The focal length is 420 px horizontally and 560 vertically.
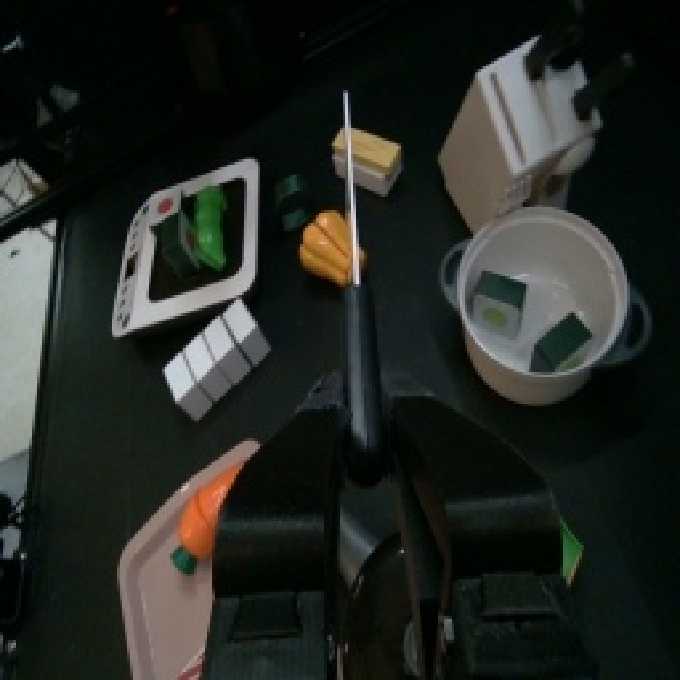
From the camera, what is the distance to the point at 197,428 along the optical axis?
408mm

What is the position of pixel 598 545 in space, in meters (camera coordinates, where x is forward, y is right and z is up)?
(0.281, 0.176, -0.100)

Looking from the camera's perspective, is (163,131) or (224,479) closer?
(224,479)

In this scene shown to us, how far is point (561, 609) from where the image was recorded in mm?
69

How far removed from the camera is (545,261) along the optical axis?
1.141ft

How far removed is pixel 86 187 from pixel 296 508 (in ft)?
2.259

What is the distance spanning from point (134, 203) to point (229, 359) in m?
0.306

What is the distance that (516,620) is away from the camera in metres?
0.068

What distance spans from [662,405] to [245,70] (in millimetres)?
579

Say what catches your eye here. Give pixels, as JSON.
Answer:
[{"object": "blade", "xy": [354, 221]}]

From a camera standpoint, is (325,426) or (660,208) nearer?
(325,426)

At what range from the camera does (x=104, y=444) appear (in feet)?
1.423

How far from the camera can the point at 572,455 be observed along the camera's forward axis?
0.306 m

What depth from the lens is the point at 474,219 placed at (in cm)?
38.6

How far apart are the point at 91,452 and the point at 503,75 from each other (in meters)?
0.462

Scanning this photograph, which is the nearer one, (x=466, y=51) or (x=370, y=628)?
(x=370, y=628)

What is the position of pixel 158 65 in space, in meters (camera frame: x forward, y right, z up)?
(0.696, -0.306, 0.359)

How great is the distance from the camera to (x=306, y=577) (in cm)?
7.2
